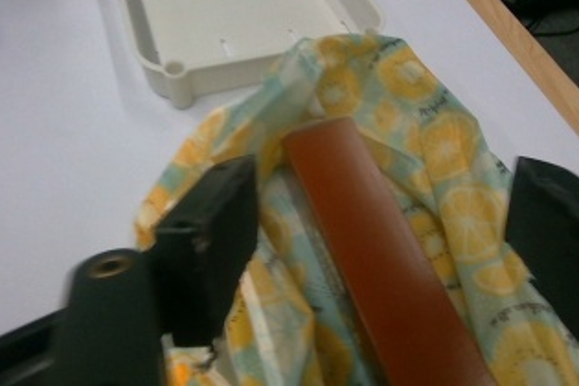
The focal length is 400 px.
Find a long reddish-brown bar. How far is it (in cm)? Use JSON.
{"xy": [381, 256], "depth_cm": 21.8}
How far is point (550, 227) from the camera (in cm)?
8.1
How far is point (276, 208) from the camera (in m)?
0.275
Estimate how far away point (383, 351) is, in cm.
19.4
